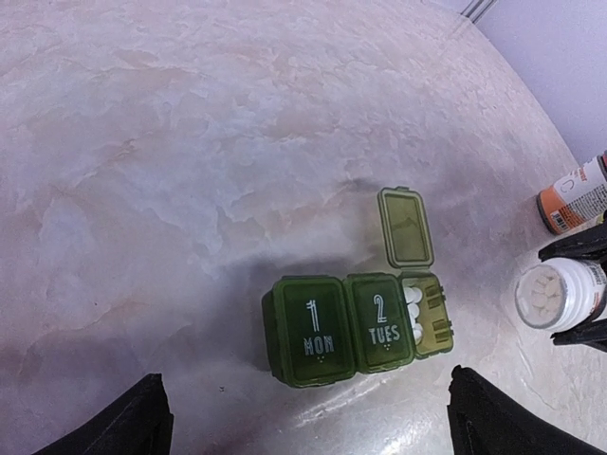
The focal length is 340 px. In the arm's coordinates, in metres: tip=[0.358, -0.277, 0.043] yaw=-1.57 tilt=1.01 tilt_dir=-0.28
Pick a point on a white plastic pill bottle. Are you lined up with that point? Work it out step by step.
White plastic pill bottle: at (561, 291)
Where the gripper would land, going straight down: (272, 393)
Offset right in the picture: about 0.084 m
Offset up in the picture: about 0.024 m
Picture right, in the arm's axes = (cos(yaw), sin(yaw)) = (cos(-1.57), sin(-1.57)) = (0.001, -1.000)
Picture up, in the arm's axes = (-sin(yaw), cos(yaw)) = (1.000, 0.001)
Move = offset right * picture right + offset up * picture up = 0.084 * (0.001, -1.000) + 0.024 * (1.000, 0.001) = (0.024, -0.084) m
Goal = tip + move = (0.358, -0.277) + (0.024, -0.084) = (0.382, -0.361) m
Length of the move = sqrt(0.024^2 + (-0.084)^2) = 0.087 m
Lined up (within 0.02 m)? 0.087 >= 0.02, so no
